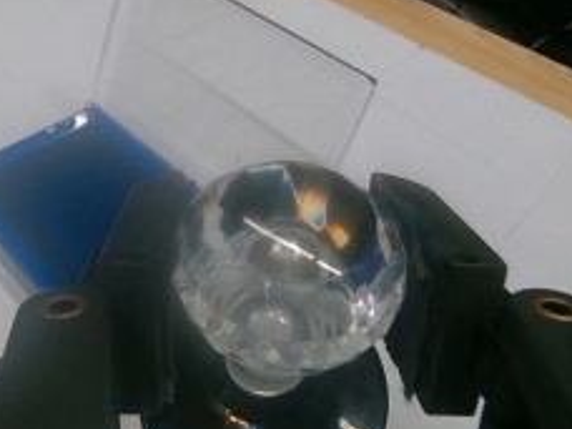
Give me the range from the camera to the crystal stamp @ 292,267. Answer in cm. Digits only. 8.2
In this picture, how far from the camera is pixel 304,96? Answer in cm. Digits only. 21.8
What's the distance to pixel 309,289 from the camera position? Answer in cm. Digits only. 8.1
